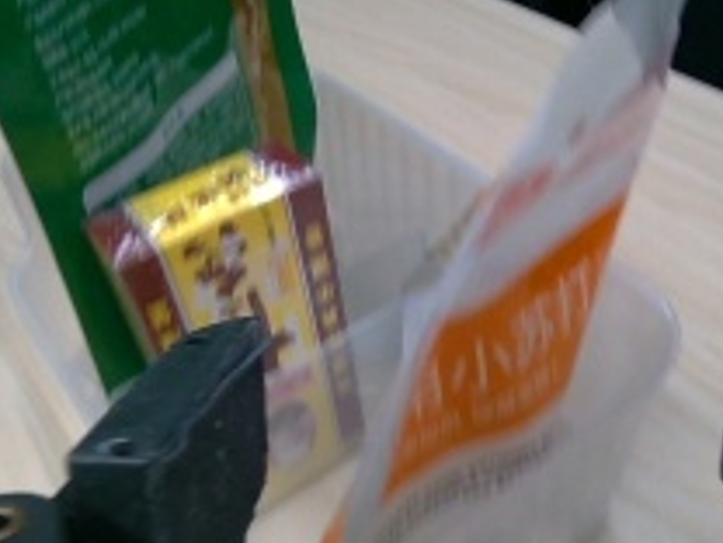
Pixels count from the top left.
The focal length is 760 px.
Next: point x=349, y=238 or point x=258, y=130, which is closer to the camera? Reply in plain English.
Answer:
In this photo, of point x=349, y=238 and point x=258, y=130, the one closer to the camera is point x=258, y=130.
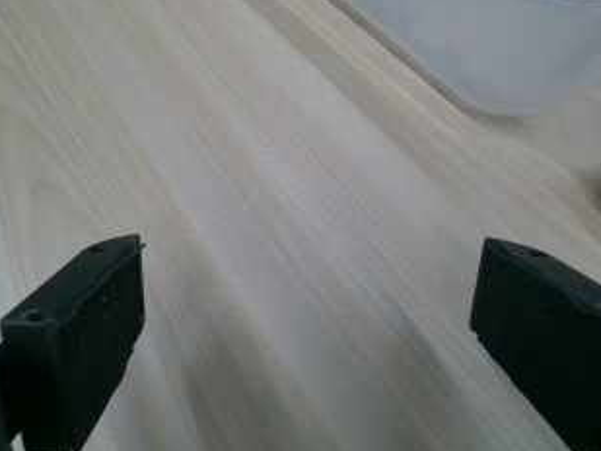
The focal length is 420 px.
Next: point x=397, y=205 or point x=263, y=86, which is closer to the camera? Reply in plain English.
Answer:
In this photo, of point x=397, y=205 and point x=263, y=86, the one closer to the camera is point x=397, y=205.
